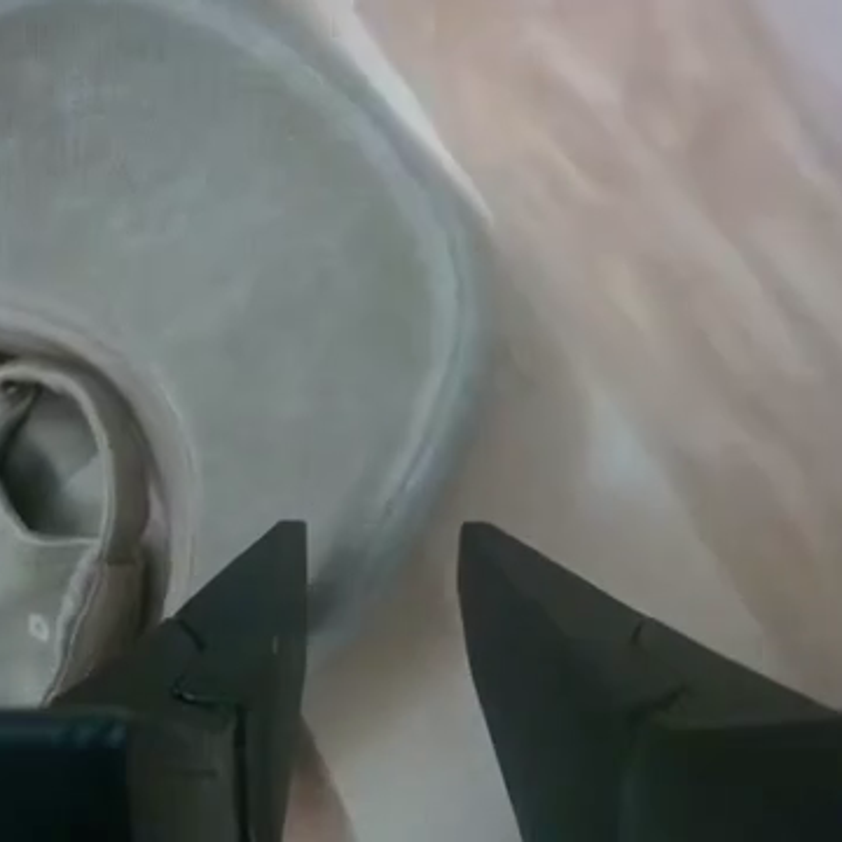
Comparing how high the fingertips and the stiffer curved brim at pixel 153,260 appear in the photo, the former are lower.
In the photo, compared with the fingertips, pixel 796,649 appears lower.
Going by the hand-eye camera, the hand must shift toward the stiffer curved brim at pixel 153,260 up.
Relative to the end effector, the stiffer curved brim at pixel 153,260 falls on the left.
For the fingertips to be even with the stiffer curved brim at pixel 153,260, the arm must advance 6.6 cm.
